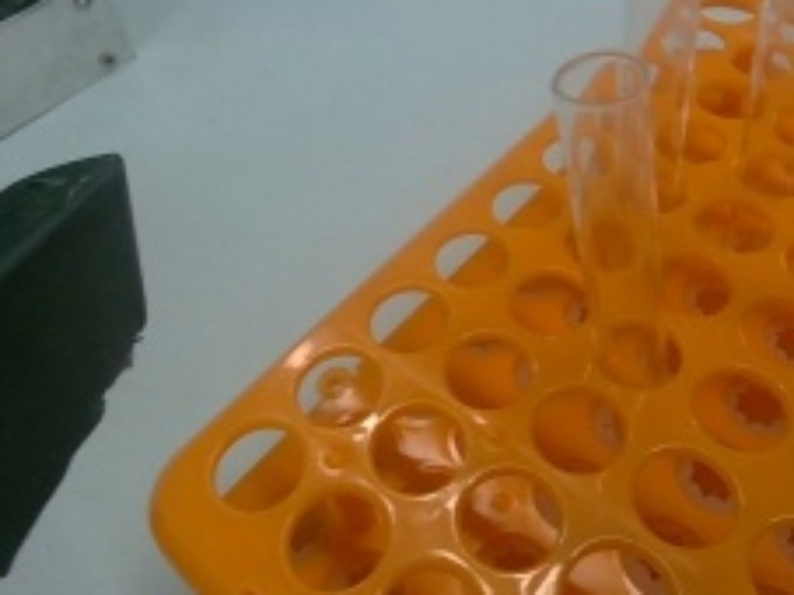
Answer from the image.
1.3 in of clearance, enough for the test tube @ (603, 82)? Yes or no?
Yes.
Range to the orange rack?
Looks like 5.8 in.
what's the real distance the orange rack @ (431, 470) to the test tube @ (603, 82)
I'd say 3.2 in.
The test tube @ (603, 82) — depth?
About 4.8 in from the camera.
